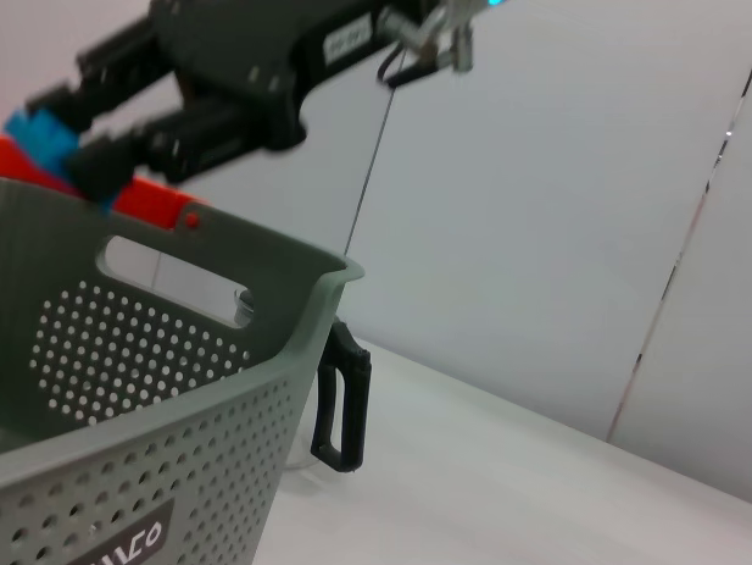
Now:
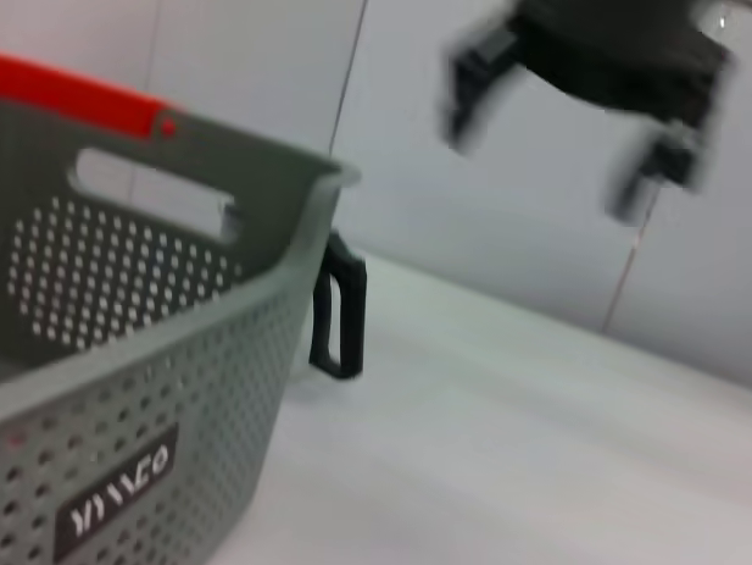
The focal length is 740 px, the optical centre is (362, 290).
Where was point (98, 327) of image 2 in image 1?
[110, 405]
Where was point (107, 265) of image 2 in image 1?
[125, 346]
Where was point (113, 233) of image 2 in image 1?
[134, 316]
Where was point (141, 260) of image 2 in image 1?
[157, 343]
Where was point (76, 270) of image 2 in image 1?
[95, 349]
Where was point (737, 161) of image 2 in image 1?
[742, 276]
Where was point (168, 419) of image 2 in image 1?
[165, 495]
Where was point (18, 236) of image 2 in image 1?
[45, 315]
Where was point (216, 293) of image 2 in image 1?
[223, 377]
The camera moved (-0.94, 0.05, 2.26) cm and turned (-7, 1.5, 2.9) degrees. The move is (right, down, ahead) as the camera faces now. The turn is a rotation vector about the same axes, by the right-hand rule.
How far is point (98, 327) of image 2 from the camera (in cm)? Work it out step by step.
Same point in image 1: (110, 405)
Lens distortion: small
Corrected for the turn = (110, 405) rotated by (7, -1.5, -2.9) degrees = (95, 327)
Shift in x = 95 - 98 = -3 px, too small to triangulate
Estimated depth ≈ 44.9 cm
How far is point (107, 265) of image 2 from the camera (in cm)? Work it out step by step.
Same point in image 1: (125, 346)
Lens distortion: small
Corrected for the turn = (125, 346) rotated by (7, -1.5, -2.9) degrees = (105, 268)
Shift in y = 268 - 265 = 3 px, too small to triangulate
Estimated depth ≈ 43.8 cm
